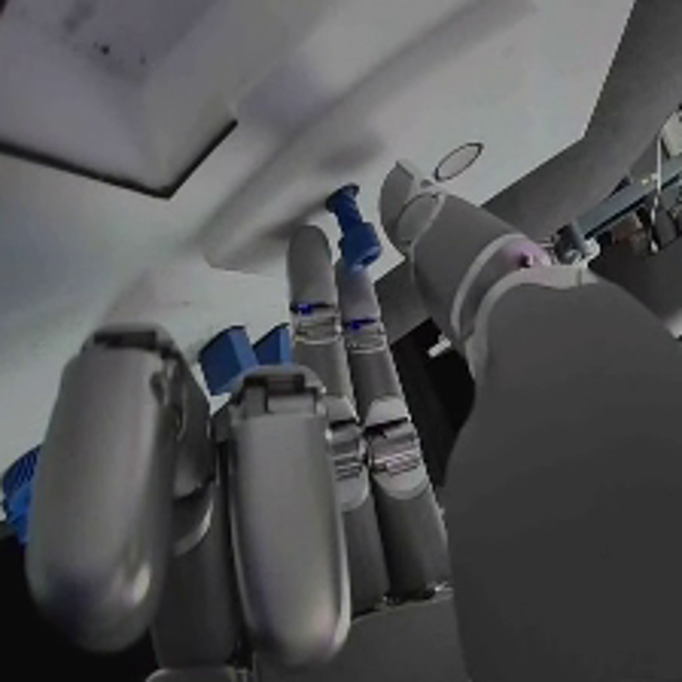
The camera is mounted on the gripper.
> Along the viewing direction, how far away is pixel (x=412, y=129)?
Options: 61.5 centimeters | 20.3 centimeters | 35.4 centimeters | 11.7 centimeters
11.7 centimeters
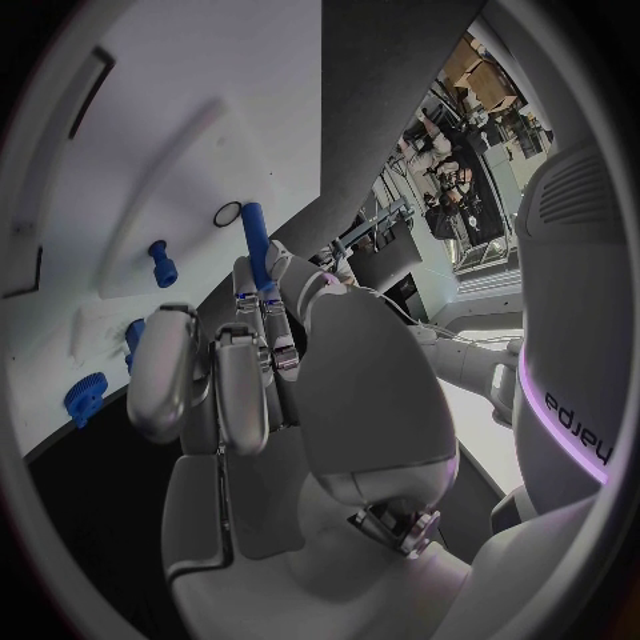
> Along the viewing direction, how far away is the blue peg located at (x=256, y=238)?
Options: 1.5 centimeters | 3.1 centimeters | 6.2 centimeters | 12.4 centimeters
12.4 centimeters
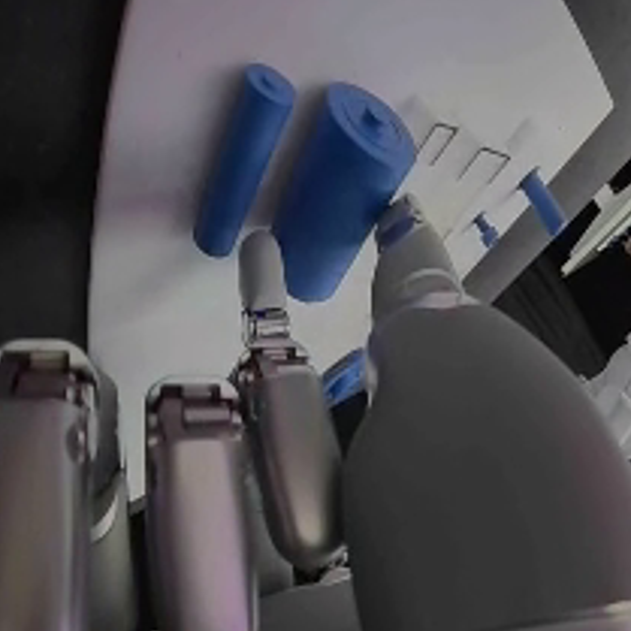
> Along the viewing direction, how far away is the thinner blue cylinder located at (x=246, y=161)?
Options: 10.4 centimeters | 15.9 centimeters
10.4 centimeters
